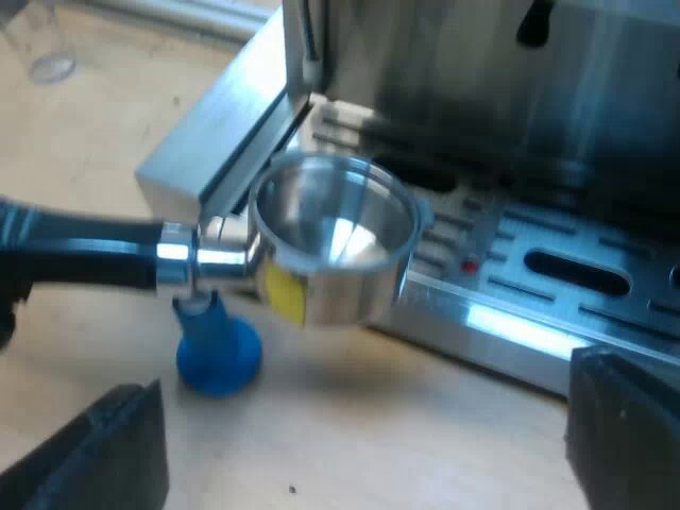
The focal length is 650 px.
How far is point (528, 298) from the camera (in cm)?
34.7
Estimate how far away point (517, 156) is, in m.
0.406
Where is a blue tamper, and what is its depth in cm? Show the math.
Pixel: (220, 350)
Edges: (179, 346), (259, 341)
Apparent span = √((259 − 179)² + (346 − 341)²) = 80 px
Physical span ≈ 4.8 cm
Depth = focal length × physical span ÷ apparent span = 650 × 4.8 ÷ 80 = 39.0 cm
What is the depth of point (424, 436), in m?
0.366
